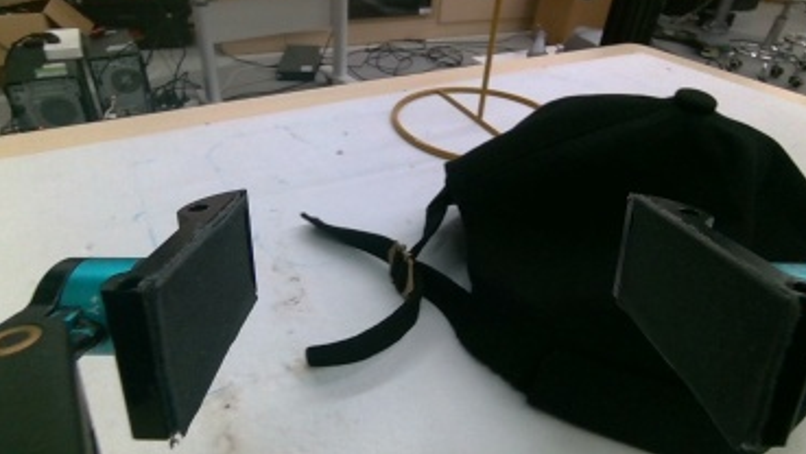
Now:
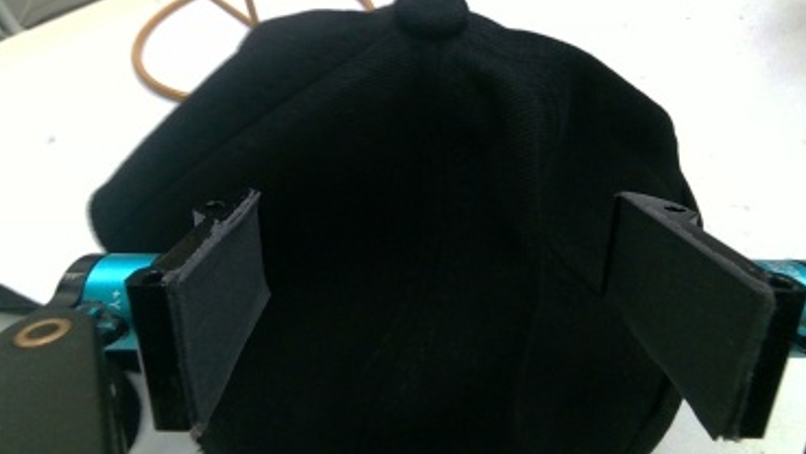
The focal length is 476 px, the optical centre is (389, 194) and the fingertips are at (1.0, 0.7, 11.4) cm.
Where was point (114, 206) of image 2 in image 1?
[462, 172]
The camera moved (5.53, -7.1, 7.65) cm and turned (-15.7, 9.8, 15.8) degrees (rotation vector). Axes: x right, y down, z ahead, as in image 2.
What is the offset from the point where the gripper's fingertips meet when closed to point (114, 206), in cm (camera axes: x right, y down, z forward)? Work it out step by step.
In image 1: (462, 172)
Lens distortion: small
With the camera's turn undone = (462, 172) rotated by (15.7, -9.8, -15.8) degrees = (355, 30)
Parallax in x = 355 - 114 = 241 px
Pixels from centre = 355 - 389 = -34 px
Depth = (focal length * move right - pixels from centre * move ahead) / parallax = (476 * 5.53 - (-34) * 7.65) / 241 = (2632.28 - (-260.1)) / 241 = 2892.38 / 241 = 12.0 cm
Right of the camera = (x - centre x) * depth / focal length = (114 - 389) * 12.0 / 476 = -6.9 cm
Down from the camera = (y - centre y) * depth / focal length = (206 - 194) * 12.0 / 476 = 0.3 cm
Offset = (right, down, depth) - fingertips = (-6.9, 0.3, 12.0) - (1.0, 0.7, 11.4) = (-7.9, -0.4, 0.6) cm
Between the fingers? no
